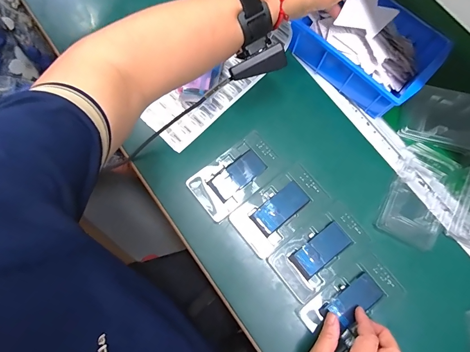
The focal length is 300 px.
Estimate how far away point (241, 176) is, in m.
0.406
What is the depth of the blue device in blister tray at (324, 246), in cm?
39.0
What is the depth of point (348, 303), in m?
0.373
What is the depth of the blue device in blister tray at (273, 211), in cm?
40.3
